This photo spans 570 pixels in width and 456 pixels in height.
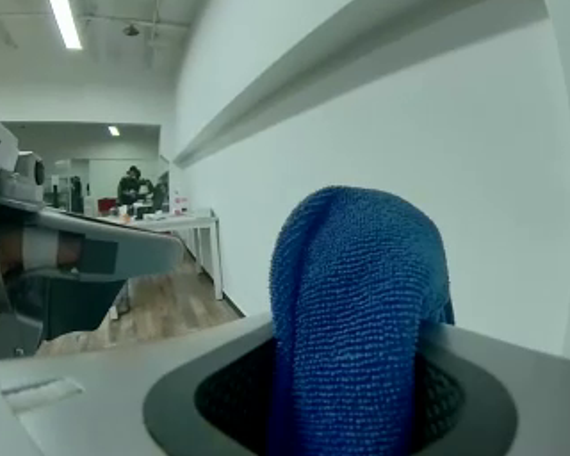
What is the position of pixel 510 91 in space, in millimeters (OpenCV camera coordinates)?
(435, -259, 367)

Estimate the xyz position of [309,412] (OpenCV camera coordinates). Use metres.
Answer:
(0.005, 0.058, 0.079)

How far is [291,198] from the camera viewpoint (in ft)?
3.913

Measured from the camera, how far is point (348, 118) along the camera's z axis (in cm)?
80.6

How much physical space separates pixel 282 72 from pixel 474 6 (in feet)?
2.463

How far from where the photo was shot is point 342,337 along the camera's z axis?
0.079m

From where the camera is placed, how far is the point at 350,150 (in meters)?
0.817

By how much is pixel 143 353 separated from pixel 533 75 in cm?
63.8

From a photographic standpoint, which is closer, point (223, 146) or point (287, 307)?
point (287, 307)

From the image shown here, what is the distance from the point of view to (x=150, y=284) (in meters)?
2.925

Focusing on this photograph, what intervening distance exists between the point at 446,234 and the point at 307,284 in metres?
0.598

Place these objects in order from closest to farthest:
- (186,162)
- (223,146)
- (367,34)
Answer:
(367,34)
(223,146)
(186,162)

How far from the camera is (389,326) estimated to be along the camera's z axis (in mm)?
76

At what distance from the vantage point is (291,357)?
0.085 meters

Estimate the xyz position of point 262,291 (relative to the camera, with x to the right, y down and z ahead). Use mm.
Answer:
(-134, 371, 1621)

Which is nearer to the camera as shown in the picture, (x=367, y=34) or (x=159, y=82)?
(x=367, y=34)

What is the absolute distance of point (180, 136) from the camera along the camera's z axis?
3.089 m

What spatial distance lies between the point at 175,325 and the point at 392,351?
225.4 cm

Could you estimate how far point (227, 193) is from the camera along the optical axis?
206.7cm

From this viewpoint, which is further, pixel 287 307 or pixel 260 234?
pixel 260 234

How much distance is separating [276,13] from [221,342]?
1.128 metres

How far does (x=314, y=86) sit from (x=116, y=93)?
439.9 centimetres

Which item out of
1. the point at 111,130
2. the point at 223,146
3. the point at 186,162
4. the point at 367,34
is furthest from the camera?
the point at 111,130
